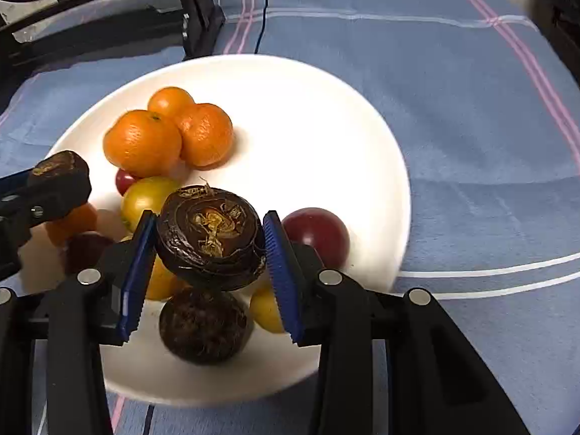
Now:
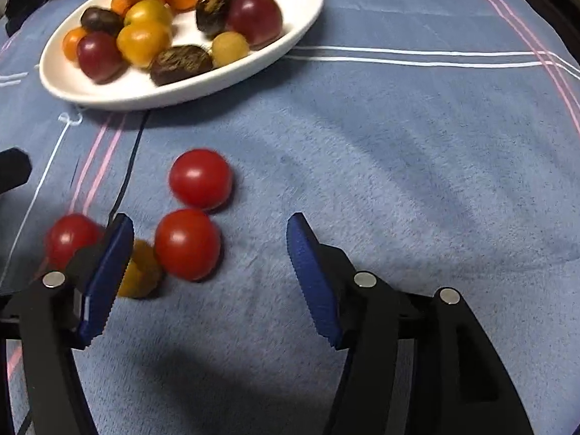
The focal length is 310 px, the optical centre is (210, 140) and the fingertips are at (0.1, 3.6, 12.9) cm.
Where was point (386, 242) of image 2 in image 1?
out of view
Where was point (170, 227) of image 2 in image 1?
out of view
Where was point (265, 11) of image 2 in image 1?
[326, 241]
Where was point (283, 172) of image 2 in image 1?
out of view
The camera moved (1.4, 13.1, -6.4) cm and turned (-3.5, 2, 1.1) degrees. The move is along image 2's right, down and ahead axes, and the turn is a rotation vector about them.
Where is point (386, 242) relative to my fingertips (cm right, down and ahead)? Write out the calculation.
Match in image 1: out of view, so can't triangulate
Estimated depth ≈ 11.6 cm
Right of the camera ≈ 7.8 cm
Down from the camera ≈ 4.5 cm
From the fingertips = (right, down, depth) - fingertips = (7.8, 4.5, 11.6) - (0.1, 3.6, 12.9) = (7.7, 0.9, -1.3) cm
If I closed now, would that point be between the fingertips? no
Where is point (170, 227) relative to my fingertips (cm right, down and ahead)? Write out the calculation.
Match in image 1: out of view, so can't triangulate
Estimated depth ≈ 12.3 cm
Right of the camera ≈ -1.7 cm
Down from the camera ≈ 3.6 cm
From the fingertips = (right, down, depth) - fingertips = (-1.7, 3.6, 12.3) - (0.1, 3.6, 12.9) = (-1.8, 0.0, -0.6) cm
If I closed now, would that point be between the fingertips? yes
